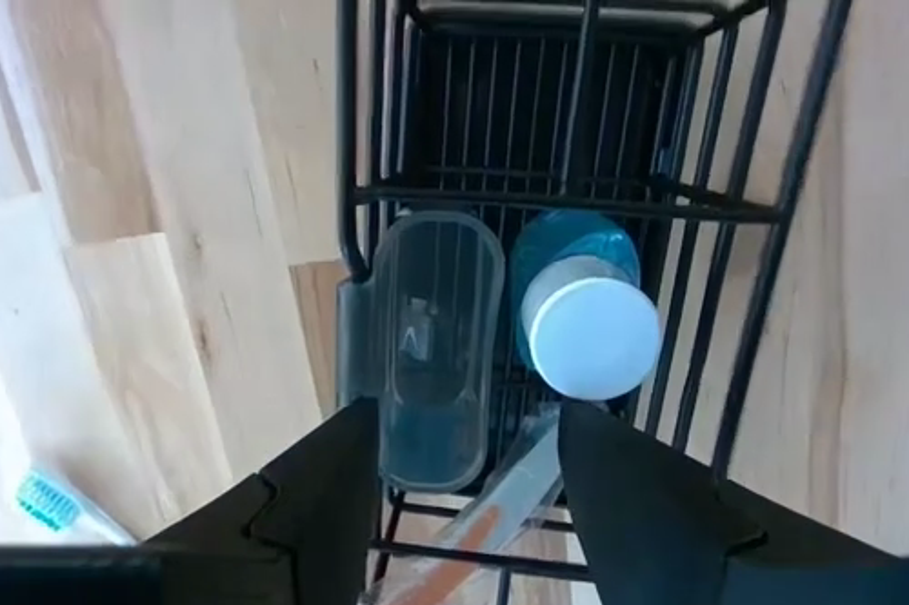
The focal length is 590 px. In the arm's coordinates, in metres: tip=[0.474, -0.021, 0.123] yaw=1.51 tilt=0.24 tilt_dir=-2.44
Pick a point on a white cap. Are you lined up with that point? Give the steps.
White cap: pixel (589, 331)
Where the gripper would land: (484, 416)
Error right in the image ≈ 0.018 m
Error up in the image ≈ 0.021 m
Image right, in the arm's axes = (cos(yaw), sin(yaw)) = (cos(1.51), sin(1.51)) = (0.061, 0.998)
Image up, in the arm's axes = (-sin(yaw), cos(yaw)) = (-0.998, 0.061)
Move = error right × image right + error up × image up = 0.018 × (0.061, 0.998) + 0.021 × (-0.998, 0.061) = (-0.020, 0.019) m
New position = tip + move = (0.474, -0.021) + (-0.020, 0.019) = (0.454, -0.002) m
Distance to move = √((-0.020)² + 0.019²) = 0.028 m
Lined up (within 0.02 m)? 0.028 ≥ 0.02, so no
